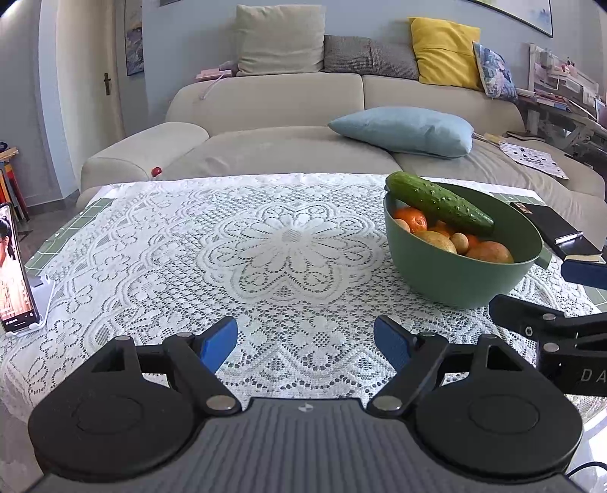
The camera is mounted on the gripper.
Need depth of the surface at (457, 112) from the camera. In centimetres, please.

115.8 centimetres

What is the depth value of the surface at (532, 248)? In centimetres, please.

24.4 centimetres

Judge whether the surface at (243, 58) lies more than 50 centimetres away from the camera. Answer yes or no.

Yes

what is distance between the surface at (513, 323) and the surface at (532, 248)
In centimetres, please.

19.5 centimetres

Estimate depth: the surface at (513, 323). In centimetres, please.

11.9 centimetres

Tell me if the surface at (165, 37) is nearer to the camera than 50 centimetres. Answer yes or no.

No

